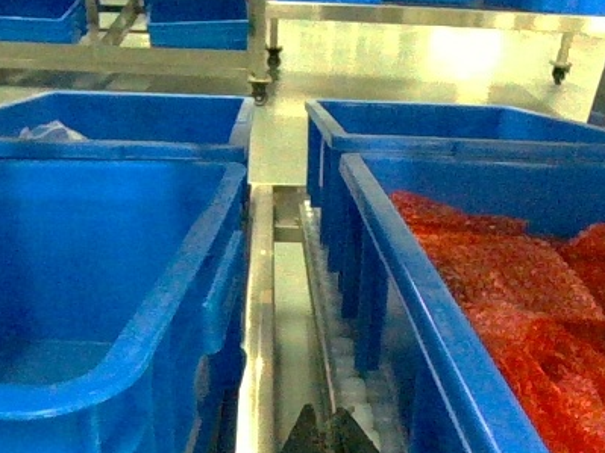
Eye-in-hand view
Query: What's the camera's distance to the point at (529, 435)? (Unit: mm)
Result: 176
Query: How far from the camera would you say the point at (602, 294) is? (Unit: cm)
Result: 48.9
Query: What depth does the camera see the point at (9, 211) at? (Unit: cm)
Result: 47.5
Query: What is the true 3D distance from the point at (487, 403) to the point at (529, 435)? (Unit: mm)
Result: 17
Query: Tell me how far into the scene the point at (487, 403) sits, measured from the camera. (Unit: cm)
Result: 19.1
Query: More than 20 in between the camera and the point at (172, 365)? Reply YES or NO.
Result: NO
